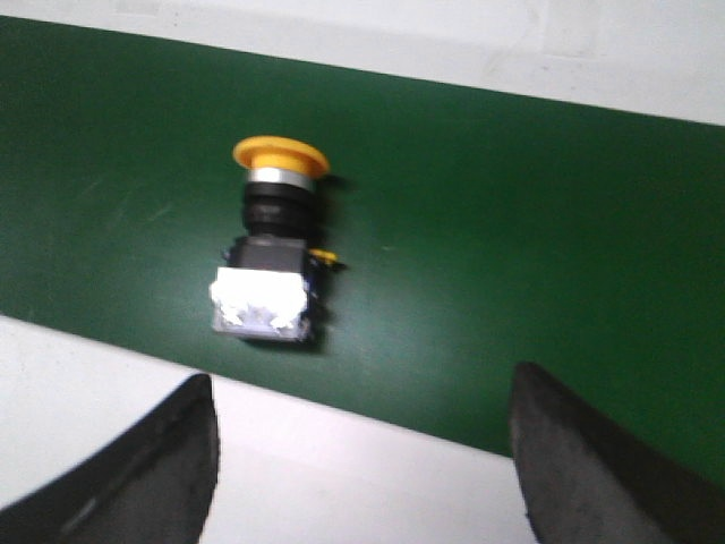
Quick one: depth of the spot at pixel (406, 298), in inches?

9.1 in, roughly.

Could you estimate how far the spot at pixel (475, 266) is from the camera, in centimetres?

23.1 cm from the camera.

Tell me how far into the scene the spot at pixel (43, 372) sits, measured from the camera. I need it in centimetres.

Estimated at 24.8 cm.

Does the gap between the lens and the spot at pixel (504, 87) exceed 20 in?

nope

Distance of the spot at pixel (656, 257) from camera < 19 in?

yep

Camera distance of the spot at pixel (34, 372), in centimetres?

Somewhere near 24.8 cm.

